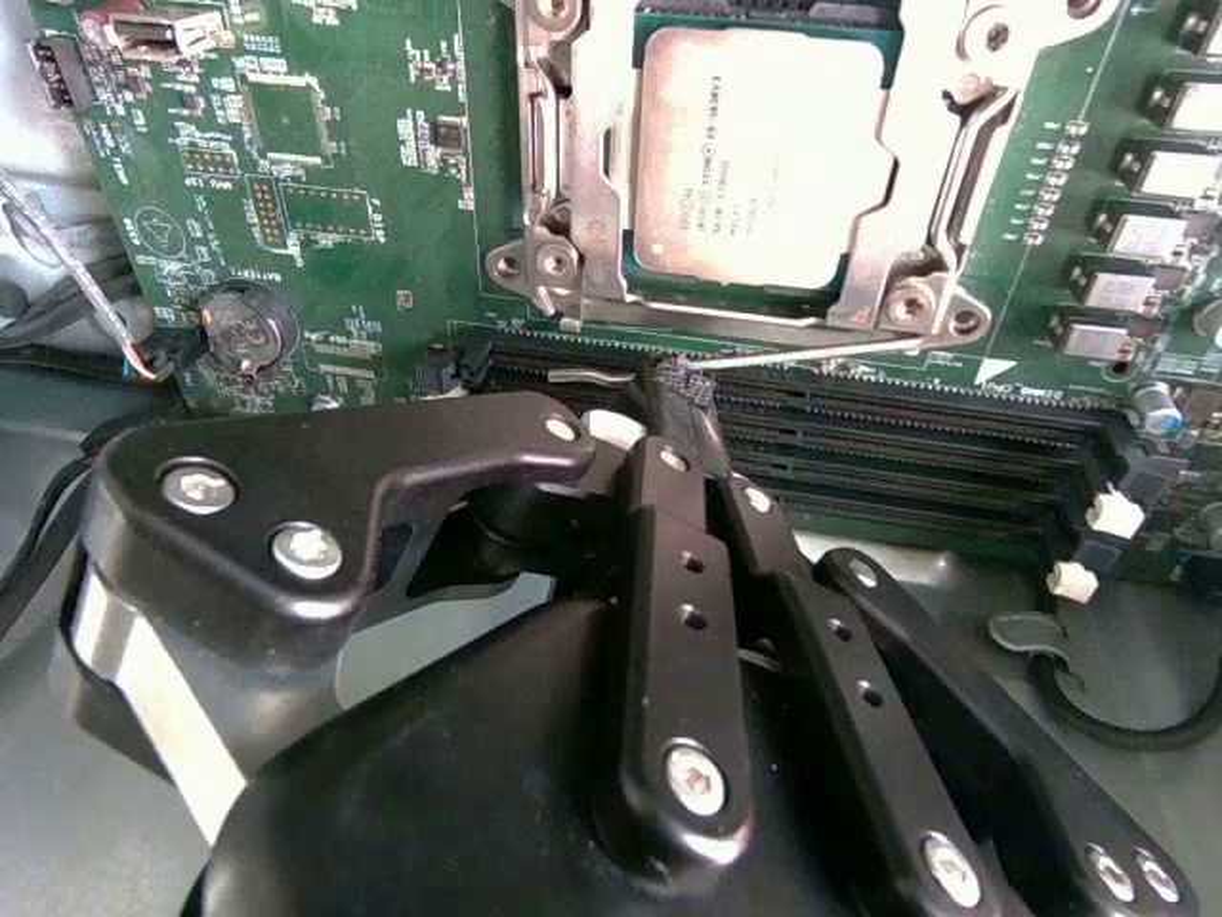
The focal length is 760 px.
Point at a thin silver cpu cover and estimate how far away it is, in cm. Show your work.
Pixel: (760, 161)
Opposite edges: (640, 150), (889, 165)
Apparent span = sqrt((889 - 640)**2 + (165 - 150)**2) = 249 px
True span ~ 4.3 cm
Depth = focal length * true span / apparent span = 760 * 4.3 / 249 = 13.1 cm
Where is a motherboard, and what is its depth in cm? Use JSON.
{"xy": [927, 218], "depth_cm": 13.3}
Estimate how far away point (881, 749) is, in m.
0.076
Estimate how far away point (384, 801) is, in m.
0.057
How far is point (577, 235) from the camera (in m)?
0.147
